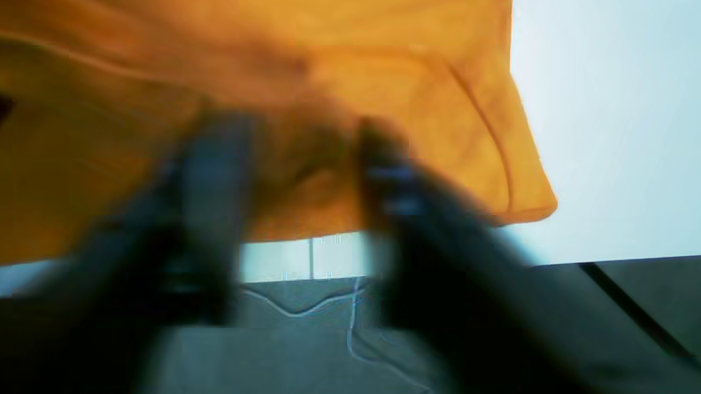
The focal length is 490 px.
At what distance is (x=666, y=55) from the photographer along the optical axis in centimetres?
18.8

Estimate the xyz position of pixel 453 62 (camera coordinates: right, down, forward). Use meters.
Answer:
(0.032, -0.043, 0.158)

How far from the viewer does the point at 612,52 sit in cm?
18.4

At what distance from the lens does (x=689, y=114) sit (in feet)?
0.652

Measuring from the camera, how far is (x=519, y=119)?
0.172 m

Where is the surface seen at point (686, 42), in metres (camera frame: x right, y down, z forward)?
(0.120, -0.055, 0.187)

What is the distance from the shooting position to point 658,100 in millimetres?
194

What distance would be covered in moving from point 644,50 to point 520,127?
0.057 m

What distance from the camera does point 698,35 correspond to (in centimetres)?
18.7

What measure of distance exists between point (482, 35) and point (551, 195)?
0.072 metres

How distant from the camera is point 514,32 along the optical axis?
16.9 cm

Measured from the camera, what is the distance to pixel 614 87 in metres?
0.189

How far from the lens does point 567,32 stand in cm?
17.8

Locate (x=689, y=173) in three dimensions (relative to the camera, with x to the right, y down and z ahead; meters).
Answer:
(0.135, -0.010, 0.209)
